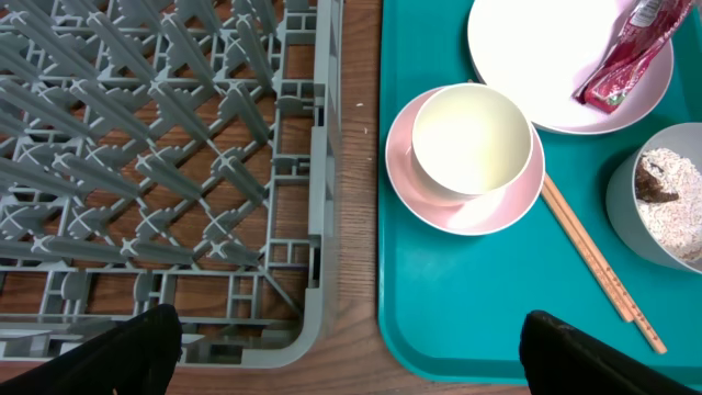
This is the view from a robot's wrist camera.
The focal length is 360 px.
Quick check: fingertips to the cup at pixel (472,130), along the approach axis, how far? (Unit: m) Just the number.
0.162
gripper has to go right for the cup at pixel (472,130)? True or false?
true
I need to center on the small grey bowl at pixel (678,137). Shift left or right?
right
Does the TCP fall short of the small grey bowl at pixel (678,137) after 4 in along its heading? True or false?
true
